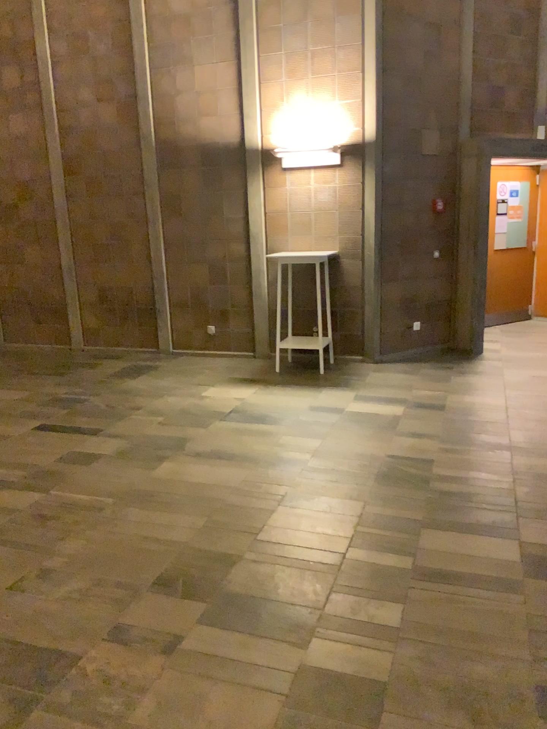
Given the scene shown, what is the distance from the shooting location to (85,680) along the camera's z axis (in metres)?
2.06

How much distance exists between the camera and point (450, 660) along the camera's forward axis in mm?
2104

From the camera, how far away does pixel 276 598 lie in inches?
97.6

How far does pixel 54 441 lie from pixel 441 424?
2.82 metres

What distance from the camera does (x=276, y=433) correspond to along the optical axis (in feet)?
14.4

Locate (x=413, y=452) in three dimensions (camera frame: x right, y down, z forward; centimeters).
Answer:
(92, 63, 394)

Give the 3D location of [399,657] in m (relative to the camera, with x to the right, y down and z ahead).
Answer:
(0.44, 1.06, 2.12)

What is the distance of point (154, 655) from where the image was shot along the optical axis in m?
2.16

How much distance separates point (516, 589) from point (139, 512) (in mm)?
1870

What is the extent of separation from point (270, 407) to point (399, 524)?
2.09 m

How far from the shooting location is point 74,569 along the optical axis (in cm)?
272

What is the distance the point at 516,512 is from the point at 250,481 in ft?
4.80

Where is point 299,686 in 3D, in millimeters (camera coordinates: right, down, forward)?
(89, 1095, 2008)

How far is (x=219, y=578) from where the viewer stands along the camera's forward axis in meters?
2.62

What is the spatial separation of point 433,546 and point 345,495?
67cm

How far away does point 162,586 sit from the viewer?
2566 mm

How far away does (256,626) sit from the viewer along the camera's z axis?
2309mm
